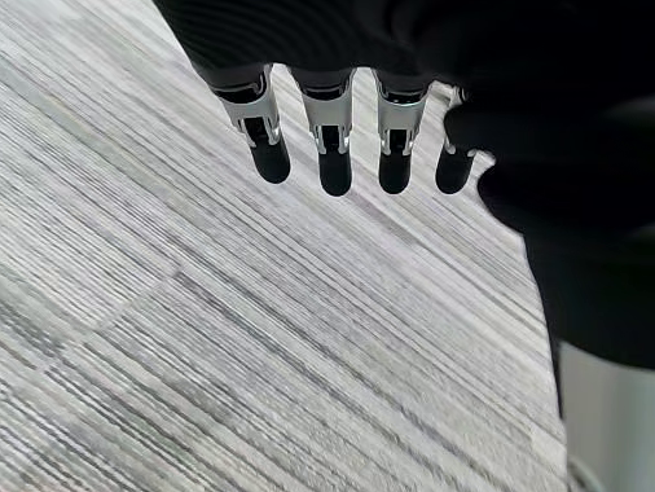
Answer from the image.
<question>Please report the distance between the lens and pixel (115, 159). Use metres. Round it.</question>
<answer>Approximately 0.40 m.</answer>
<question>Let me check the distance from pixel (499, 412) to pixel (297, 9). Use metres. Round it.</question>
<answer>Approximately 0.44 m.</answer>
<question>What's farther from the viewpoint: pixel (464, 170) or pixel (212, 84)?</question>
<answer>Pixel (464, 170).</answer>
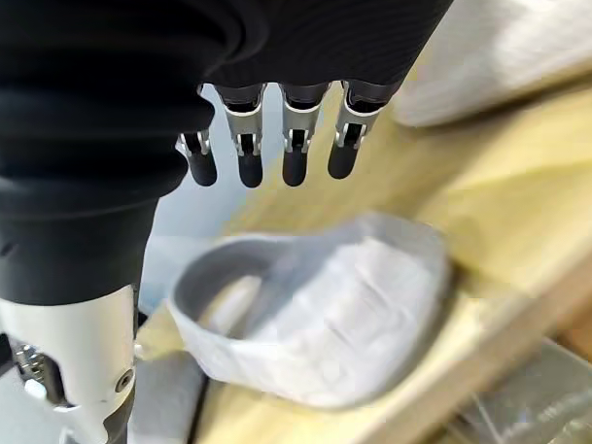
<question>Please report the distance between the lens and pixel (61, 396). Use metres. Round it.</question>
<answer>Approximately 0.07 m.</answer>
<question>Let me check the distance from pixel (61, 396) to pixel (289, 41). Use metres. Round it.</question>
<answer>Approximately 0.10 m.</answer>
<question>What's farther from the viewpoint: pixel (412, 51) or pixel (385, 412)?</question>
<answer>Pixel (385, 412).</answer>
